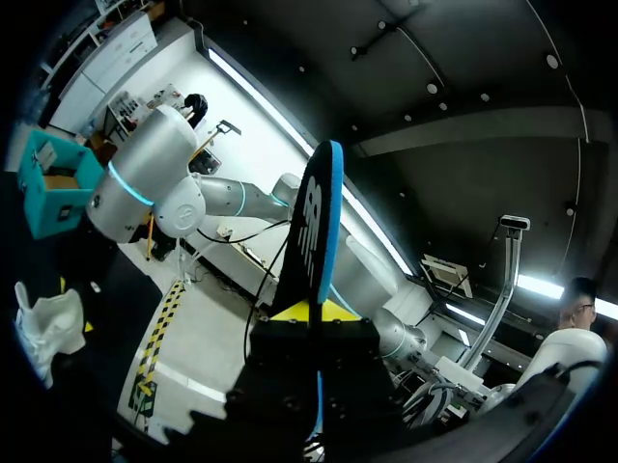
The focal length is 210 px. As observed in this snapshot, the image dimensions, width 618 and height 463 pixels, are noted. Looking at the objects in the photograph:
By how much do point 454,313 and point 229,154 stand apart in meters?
6.293

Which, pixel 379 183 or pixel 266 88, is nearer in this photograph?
pixel 266 88

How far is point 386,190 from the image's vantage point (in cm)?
346.1

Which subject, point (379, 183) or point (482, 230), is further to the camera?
point (379, 183)

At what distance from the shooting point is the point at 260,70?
2.434 m

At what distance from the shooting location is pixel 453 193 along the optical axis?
2442 mm

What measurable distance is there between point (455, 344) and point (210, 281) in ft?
22.046

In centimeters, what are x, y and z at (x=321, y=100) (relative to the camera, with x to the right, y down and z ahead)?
(12.6, -204.2, 282.7)

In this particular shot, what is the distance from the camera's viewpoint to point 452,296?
3.876 meters

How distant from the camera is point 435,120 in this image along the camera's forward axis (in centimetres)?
152.8

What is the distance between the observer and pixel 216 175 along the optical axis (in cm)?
271.7

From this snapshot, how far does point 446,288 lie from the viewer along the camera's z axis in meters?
3.710

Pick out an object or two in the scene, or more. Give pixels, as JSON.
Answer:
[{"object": "insole", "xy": [323, 217]}]

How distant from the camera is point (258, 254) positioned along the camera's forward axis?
304.9 cm

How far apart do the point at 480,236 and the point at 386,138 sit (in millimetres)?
2182

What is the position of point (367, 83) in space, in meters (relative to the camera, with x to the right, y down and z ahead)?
(0.680, -1.810, 2.024)

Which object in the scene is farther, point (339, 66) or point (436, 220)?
point (436, 220)

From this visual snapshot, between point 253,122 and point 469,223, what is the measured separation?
12.423ft
